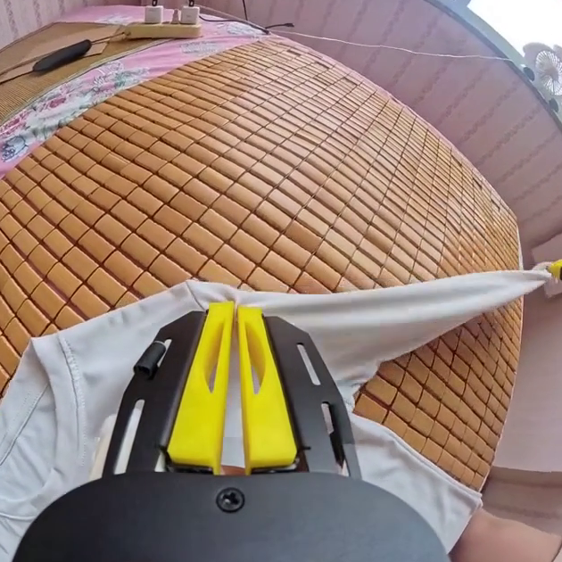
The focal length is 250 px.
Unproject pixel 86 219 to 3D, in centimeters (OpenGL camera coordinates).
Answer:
(-19.9, 7.0, -20.6)

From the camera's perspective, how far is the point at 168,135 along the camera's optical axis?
0.276 meters

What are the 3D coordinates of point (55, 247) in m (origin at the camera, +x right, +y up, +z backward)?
(-0.223, 0.040, -0.185)

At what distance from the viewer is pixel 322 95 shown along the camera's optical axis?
1.391 feet

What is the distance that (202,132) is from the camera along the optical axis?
0.295m

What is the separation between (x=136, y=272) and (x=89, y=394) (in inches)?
4.57

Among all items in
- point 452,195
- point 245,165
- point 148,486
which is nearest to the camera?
point 148,486

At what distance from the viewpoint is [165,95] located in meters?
0.313

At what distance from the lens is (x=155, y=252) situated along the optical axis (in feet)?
0.715

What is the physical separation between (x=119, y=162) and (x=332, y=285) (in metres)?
0.285

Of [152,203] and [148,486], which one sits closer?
[148,486]

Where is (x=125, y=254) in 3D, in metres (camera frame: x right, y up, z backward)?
(-0.146, 0.028, -0.208)

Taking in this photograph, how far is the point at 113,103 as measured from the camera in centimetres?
27.8

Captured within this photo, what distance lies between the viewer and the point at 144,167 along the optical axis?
251 millimetres

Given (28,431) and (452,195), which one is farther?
(452,195)

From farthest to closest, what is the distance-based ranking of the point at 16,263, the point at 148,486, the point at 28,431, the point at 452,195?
the point at 452,195
the point at 16,263
the point at 28,431
the point at 148,486

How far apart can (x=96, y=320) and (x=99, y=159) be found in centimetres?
20.9

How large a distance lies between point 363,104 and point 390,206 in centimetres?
29.4

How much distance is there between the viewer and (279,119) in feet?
1.143

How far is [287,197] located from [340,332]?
0.163 metres

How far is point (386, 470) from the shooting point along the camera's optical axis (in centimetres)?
20.4

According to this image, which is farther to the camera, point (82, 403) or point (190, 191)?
point (190, 191)

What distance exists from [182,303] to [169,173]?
0.525ft
